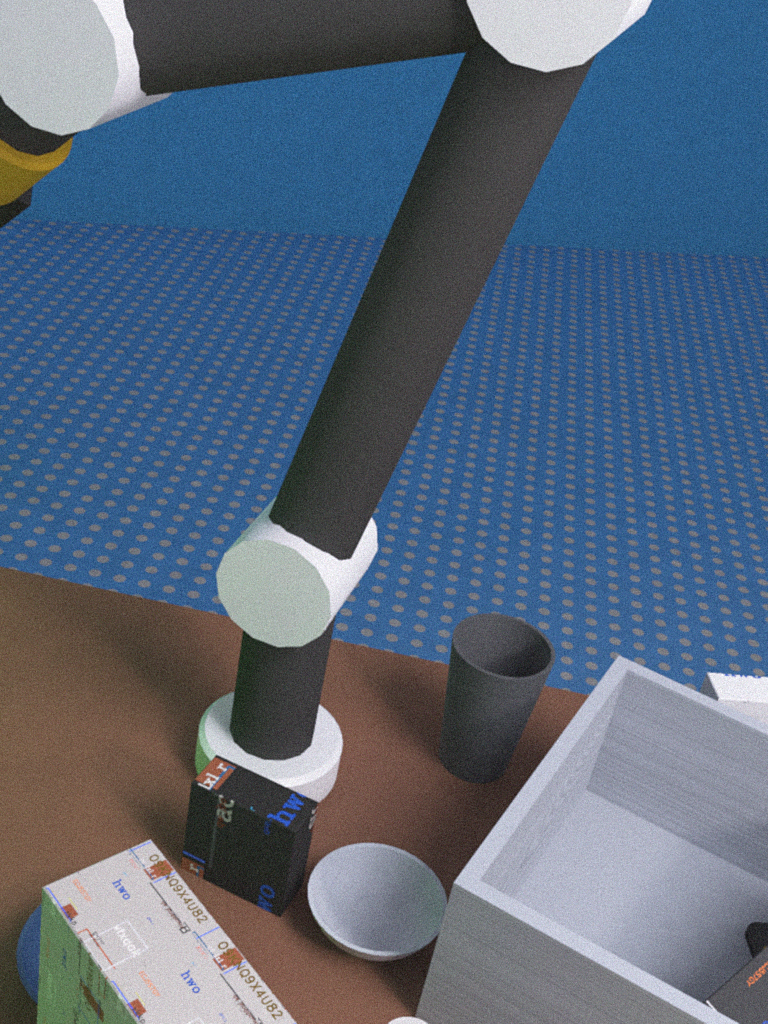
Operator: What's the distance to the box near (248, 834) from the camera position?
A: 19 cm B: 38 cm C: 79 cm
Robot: C: 79 cm
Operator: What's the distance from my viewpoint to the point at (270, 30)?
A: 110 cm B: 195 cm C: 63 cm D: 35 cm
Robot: C: 63 cm
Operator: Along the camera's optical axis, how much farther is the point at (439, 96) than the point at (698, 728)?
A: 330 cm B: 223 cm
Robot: A: 330 cm
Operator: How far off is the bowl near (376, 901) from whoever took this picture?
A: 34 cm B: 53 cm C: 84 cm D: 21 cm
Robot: C: 84 cm
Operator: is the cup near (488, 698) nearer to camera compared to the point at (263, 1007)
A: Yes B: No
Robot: B: No
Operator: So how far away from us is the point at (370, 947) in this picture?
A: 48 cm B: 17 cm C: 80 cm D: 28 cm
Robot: C: 80 cm
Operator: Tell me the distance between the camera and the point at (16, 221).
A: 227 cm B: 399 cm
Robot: B: 399 cm
